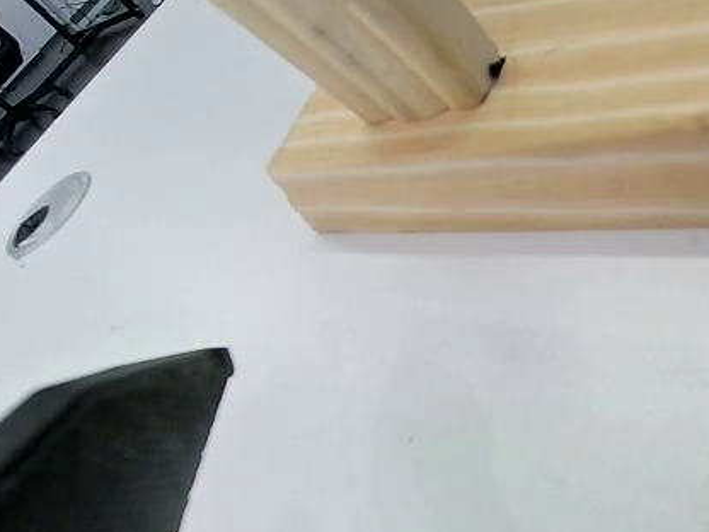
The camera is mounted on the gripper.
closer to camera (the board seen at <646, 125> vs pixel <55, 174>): board seen at <646, 125>
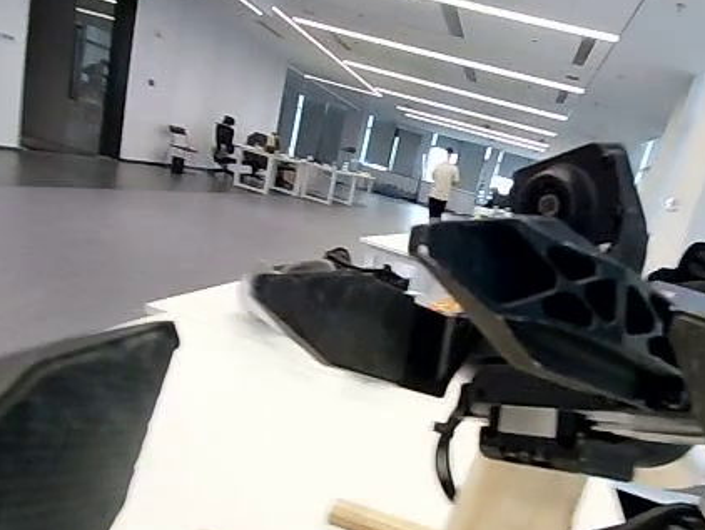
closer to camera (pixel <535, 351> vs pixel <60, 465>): pixel <60, 465>
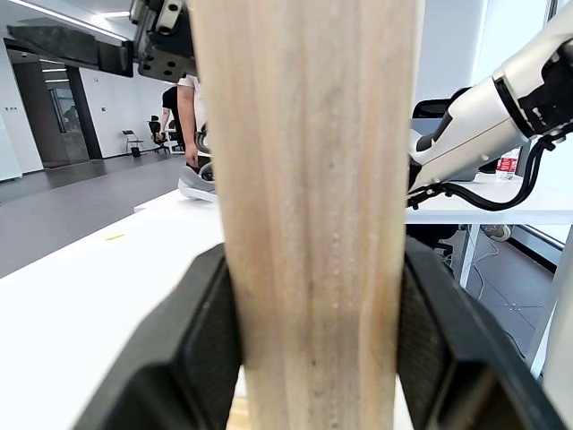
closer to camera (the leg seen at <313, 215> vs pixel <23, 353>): leg seen at <313, 215>
